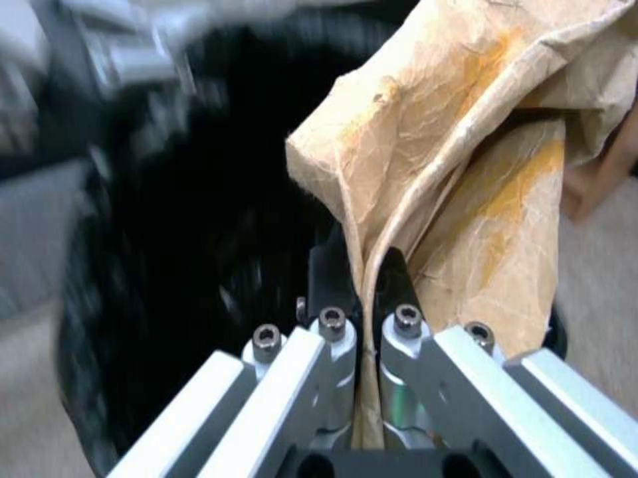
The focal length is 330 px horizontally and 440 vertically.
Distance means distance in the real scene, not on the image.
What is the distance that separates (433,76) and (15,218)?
0.627 m

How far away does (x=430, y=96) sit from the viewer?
0.423 ft

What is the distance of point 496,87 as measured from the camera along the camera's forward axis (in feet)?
0.416

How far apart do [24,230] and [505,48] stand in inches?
25.94

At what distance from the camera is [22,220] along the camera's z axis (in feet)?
1.638

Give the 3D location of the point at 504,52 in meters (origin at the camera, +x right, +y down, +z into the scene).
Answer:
(0.077, -0.060, 0.135)

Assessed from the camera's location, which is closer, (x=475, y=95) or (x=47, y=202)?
(x=475, y=95)

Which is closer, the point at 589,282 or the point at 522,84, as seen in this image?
the point at 522,84

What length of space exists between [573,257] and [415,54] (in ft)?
2.632

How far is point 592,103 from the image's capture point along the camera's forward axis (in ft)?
0.469

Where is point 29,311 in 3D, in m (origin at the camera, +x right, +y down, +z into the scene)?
(-0.514, 0.093, 0.569)

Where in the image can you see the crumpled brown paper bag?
[466, 166]

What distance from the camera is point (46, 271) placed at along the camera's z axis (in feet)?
1.812

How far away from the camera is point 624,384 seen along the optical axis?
0.544 meters

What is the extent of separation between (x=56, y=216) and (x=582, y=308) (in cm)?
96.4

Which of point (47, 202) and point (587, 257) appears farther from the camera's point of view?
point (587, 257)

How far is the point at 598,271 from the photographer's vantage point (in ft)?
2.287

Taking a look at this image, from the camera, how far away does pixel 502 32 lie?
0.449 ft
